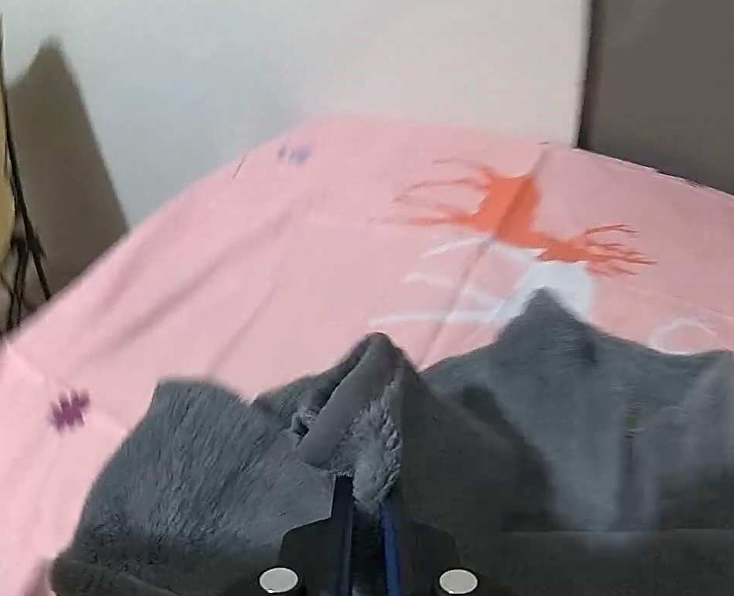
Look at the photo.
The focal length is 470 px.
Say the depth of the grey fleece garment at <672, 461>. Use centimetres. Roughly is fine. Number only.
18
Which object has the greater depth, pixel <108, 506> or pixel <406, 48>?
pixel <406, 48>
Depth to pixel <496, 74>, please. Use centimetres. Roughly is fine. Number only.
53
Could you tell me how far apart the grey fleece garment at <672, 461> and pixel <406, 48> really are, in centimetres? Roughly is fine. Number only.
56
